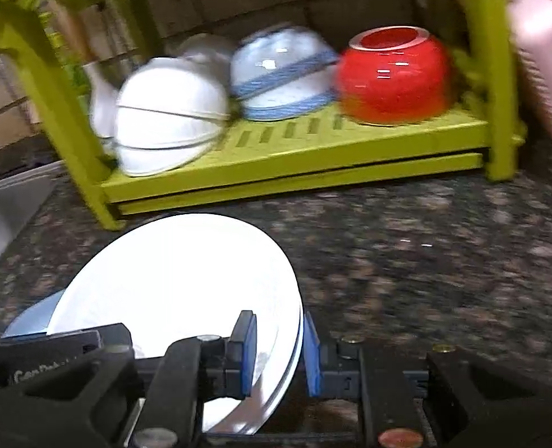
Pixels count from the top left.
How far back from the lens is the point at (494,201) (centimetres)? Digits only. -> 31.8
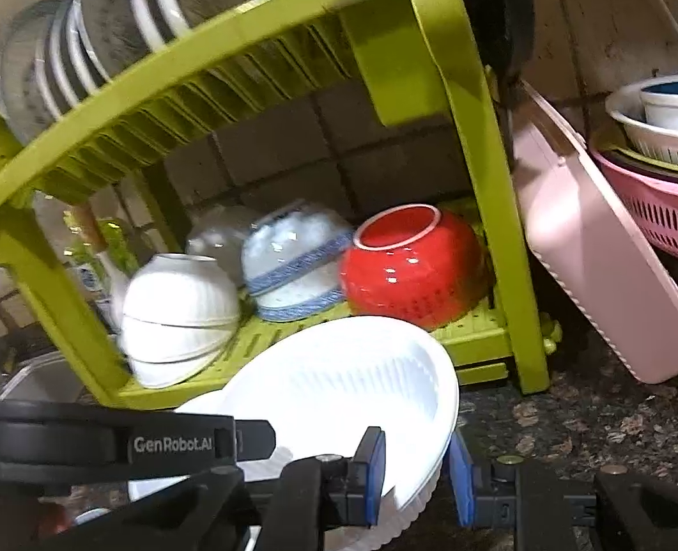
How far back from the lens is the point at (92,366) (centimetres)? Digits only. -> 43.3
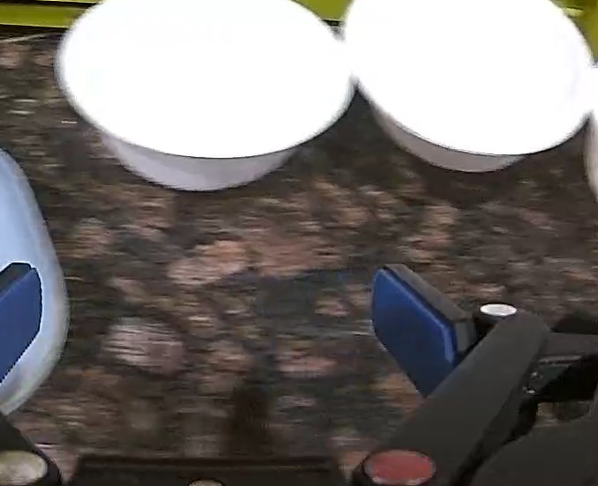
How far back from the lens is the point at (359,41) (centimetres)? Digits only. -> 31.1
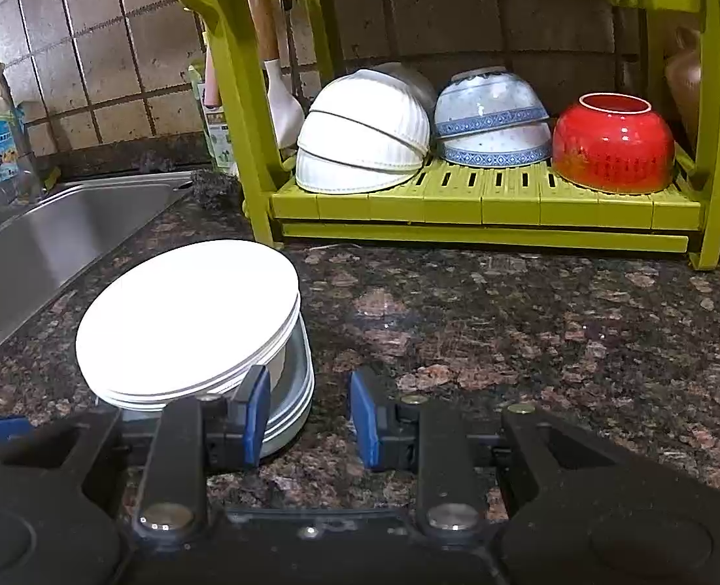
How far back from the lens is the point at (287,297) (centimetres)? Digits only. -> 24.6
